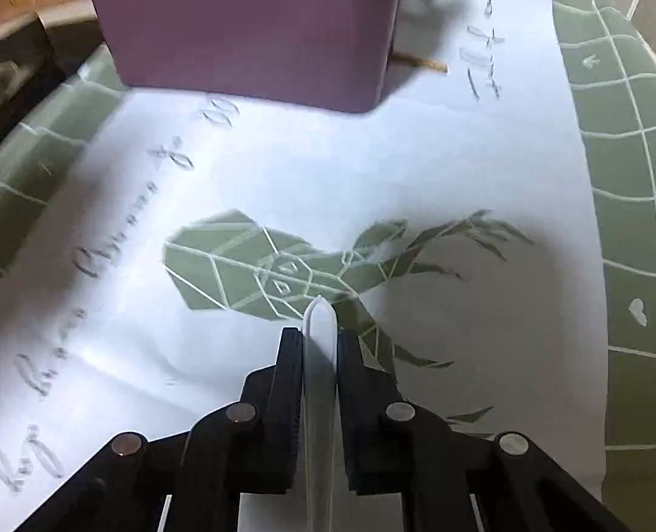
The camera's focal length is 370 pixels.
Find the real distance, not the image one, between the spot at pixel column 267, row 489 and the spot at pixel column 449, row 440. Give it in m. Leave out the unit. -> 0.039
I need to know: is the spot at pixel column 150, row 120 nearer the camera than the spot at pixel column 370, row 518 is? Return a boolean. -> false
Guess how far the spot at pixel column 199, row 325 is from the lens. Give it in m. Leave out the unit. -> 0.139
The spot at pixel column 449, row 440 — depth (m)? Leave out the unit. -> 0.070
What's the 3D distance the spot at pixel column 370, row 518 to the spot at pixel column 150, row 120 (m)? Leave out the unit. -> 0.230
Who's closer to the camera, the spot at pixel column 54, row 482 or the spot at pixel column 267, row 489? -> spot at pixel column 267, row 489
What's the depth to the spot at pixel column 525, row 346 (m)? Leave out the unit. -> 0.136
